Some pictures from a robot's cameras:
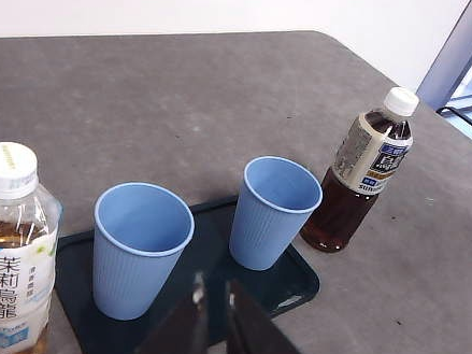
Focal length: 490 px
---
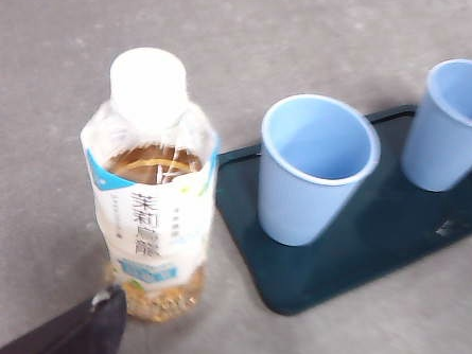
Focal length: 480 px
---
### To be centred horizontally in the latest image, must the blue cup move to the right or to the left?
Left.

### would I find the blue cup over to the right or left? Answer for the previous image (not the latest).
Left.

